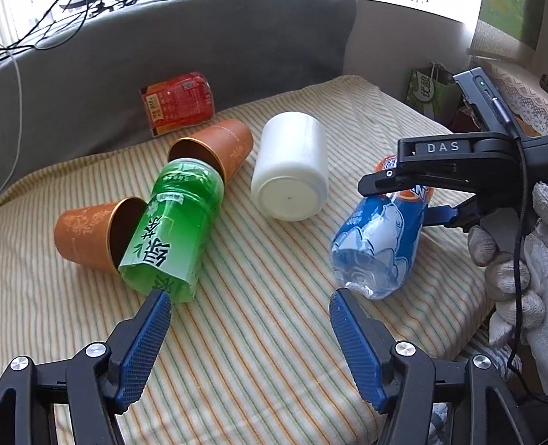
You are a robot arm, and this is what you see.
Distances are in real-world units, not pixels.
The spot at pixel (317, 126) lies at a distance from the spot at pixel (360, 104) of about 22 cm.
The image puts the spot at pixel (317, 126) at a depth of 28 cm.
The vector from the spot at pixel (411, 251) to the spot at pixel (417, 422) has a length of 16 cm.
